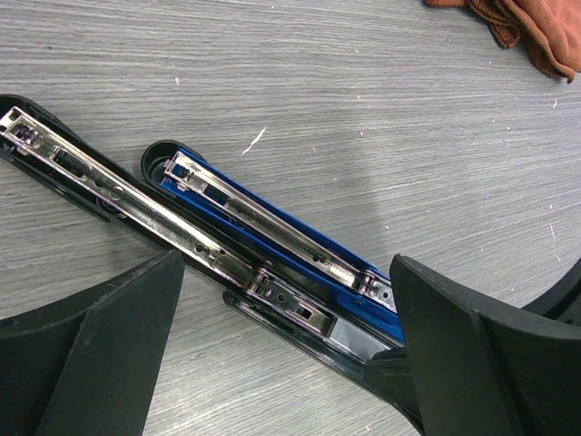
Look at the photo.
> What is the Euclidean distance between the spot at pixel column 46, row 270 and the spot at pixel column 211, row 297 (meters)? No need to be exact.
0.08 m
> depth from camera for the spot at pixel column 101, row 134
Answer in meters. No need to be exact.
0.19 m
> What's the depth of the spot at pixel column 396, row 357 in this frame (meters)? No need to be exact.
0.18 m
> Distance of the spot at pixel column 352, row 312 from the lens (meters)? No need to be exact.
0.23 m
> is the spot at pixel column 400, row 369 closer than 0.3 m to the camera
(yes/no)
Yes
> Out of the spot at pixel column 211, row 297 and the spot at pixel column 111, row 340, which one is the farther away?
The spot at pixel column 211, row 297
